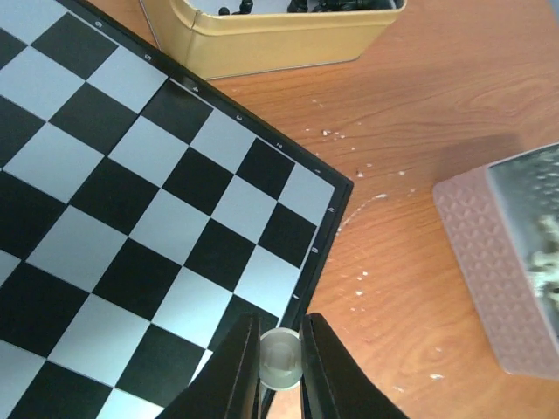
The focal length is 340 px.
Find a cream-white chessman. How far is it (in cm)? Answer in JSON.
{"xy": [281, 360], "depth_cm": 6.8}
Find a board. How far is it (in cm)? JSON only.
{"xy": [131, 218], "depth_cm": 17.7}
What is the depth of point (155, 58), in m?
0.206
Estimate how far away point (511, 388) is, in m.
0.280
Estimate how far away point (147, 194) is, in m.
0.184
